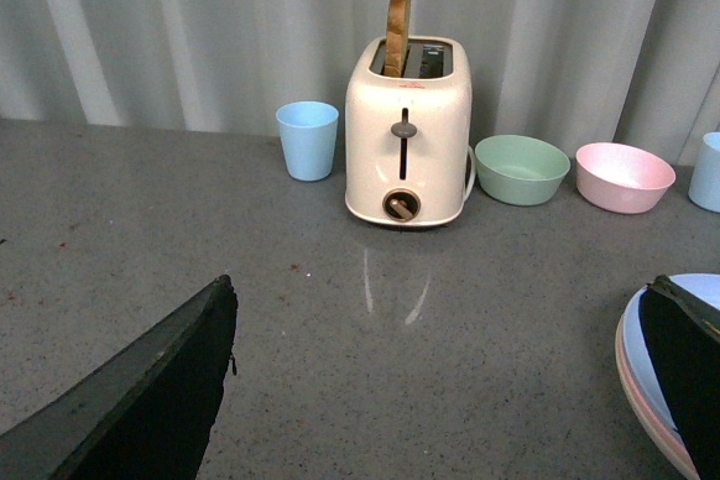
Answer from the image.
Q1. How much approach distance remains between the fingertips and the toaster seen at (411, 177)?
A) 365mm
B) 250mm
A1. A

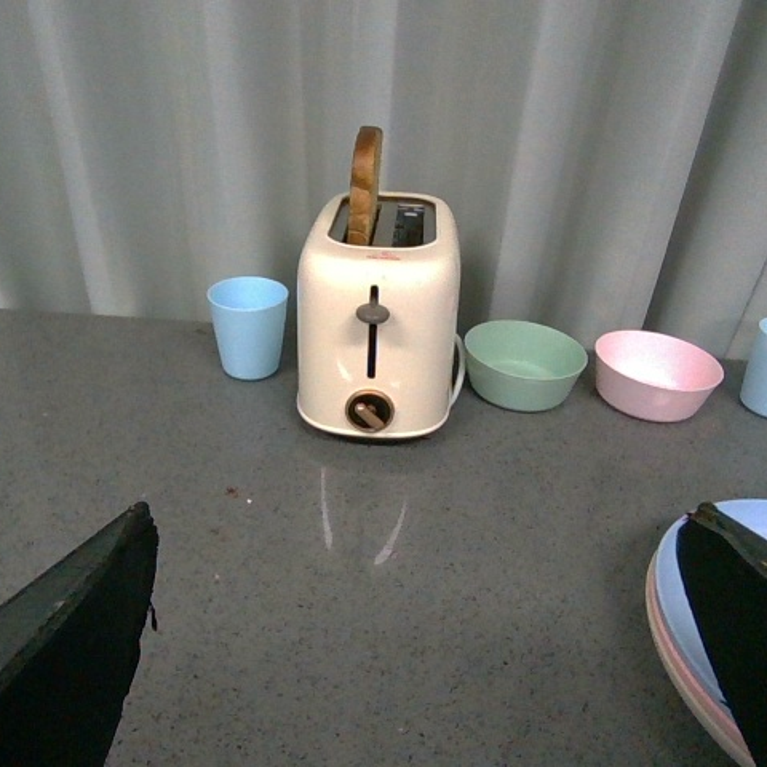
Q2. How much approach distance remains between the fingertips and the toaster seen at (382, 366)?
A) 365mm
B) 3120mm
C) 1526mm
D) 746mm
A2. A

